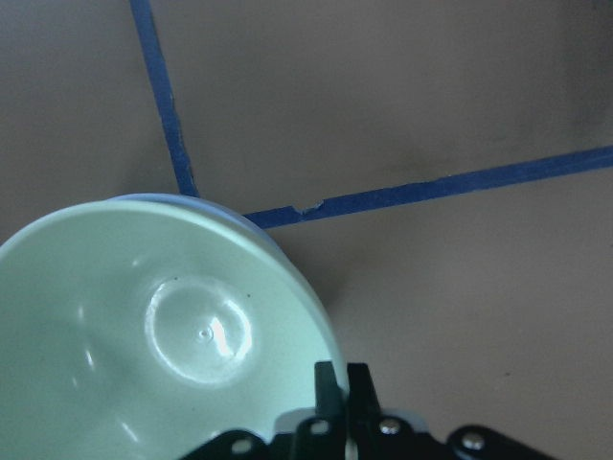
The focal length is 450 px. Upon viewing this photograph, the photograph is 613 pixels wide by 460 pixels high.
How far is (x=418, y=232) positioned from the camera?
0.231 meters

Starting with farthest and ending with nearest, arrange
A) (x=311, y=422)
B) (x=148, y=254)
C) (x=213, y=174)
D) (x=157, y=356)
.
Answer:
(x=213, y=174)
(x=157, y=356)
(x=148, y=254)
(x=311, y=422)

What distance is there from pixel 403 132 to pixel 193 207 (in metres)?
0.112

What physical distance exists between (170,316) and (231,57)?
0.429 ft

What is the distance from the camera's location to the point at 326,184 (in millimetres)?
231

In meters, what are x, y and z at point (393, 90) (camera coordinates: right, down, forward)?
(0.041, -0.067, 0.215)

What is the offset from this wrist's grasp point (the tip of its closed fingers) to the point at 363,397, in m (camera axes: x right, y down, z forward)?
(0.004, -0.008, -0.029)

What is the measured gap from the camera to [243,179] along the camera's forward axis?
0.236m

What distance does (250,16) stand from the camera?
0.707 ft

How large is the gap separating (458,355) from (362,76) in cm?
15.7

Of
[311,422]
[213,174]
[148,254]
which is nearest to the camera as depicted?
[311,422]

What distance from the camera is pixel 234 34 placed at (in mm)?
218

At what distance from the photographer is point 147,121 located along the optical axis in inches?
9.24

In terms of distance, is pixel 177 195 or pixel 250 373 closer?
pixel 250 373

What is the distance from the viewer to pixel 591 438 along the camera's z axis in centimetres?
24.7

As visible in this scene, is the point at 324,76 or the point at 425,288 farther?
the point at 425,288

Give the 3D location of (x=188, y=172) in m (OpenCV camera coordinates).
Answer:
(-0.064, -0.031, 0.239)

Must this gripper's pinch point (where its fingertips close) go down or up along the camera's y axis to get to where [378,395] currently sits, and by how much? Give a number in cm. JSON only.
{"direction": "down", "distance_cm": 3.8}

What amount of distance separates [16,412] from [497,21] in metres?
0.257

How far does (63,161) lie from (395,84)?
183 millimetres

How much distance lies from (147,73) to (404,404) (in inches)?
9.03

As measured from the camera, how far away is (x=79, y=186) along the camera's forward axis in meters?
0.249

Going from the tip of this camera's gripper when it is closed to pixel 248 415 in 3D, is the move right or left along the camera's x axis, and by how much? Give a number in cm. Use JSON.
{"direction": "left", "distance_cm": 4.0}

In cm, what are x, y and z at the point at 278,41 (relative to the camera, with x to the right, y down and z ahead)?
(-1.5, -9.2, 21.7)

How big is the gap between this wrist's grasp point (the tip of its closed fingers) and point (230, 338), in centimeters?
7.7

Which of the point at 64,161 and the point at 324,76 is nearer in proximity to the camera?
the point at 324,76

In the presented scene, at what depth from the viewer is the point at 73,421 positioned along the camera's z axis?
0.183 metres
